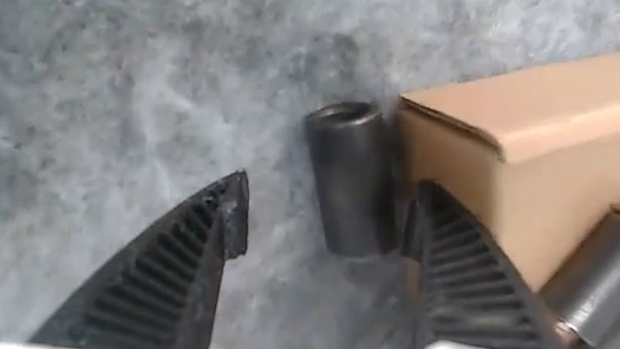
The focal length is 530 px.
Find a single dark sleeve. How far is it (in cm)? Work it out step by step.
Position in the image: (352, 178)
Edge pixels: (341, 103), (368, 255)
Size in the image = sqrt((368 - 341)**2 + (255 - 103)**2) = 154 px
Real size ~ 3.9 cm
Depth = focal length * real size / size in the image = 530 * 3.9 / 154 = 13.4 cm
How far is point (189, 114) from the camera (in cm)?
12.6
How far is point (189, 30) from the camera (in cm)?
12.2
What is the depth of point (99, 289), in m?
0.088
